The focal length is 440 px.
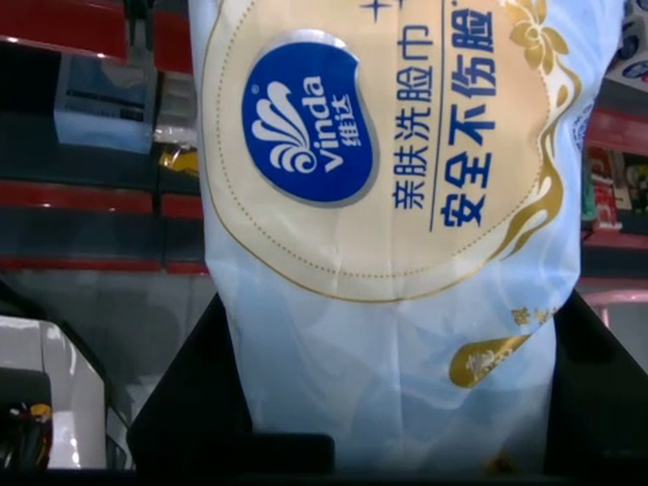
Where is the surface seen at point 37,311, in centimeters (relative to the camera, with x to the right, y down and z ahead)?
(-64.2, 15.4, 102.5)

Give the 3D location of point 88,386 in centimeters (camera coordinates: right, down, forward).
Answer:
(-44.5, 27.3, 85.8)

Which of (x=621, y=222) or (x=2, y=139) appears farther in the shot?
(x=621, y=222)

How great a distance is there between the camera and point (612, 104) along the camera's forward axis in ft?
1.334

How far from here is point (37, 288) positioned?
1.062 metres

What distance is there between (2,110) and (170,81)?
0.225 m

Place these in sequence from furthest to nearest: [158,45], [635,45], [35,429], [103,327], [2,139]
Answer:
[103,327] > [35,429] > [2,139] > [635,45] > [158,45]

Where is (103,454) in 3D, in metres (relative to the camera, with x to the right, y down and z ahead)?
(-0.421, 0.405, 0.865)

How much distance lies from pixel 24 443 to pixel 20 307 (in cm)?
31.1

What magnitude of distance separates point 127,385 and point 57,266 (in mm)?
330

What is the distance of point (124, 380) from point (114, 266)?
0.940 ft

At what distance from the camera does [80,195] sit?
667 millimetres

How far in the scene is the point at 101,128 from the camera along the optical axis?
63.8 centimetres

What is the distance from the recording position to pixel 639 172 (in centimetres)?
100.2

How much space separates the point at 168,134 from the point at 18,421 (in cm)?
61.5

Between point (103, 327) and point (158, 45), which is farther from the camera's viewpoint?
point (103, 327)

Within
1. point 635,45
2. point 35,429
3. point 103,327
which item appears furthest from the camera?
point 103,327

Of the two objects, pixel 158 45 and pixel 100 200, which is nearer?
pixel 158 45

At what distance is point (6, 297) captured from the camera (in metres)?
0.998

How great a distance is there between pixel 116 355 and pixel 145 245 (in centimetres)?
29.0

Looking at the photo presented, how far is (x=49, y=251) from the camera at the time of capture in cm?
99.9

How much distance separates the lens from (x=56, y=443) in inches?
33.11

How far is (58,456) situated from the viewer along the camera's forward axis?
2.762ft
